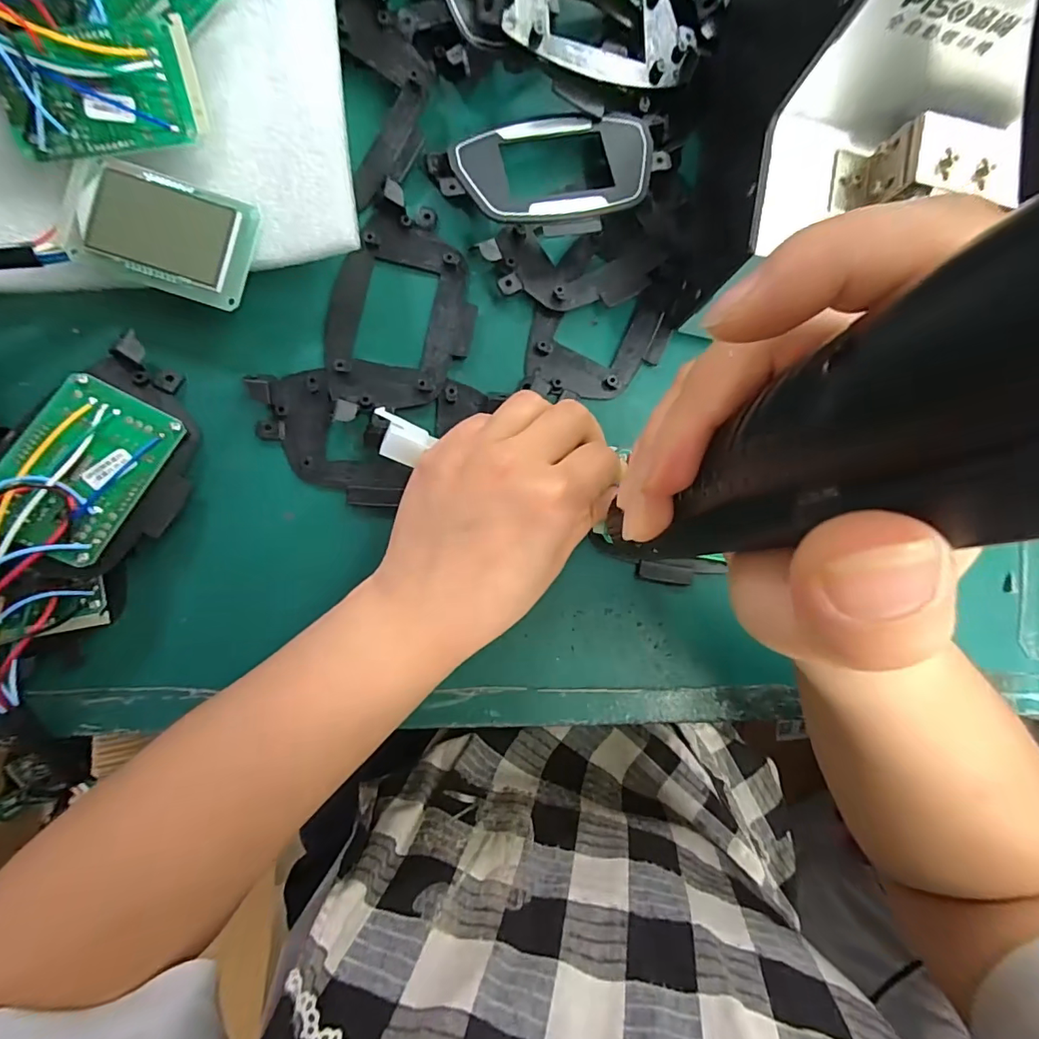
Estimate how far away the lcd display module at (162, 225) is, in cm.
22.6
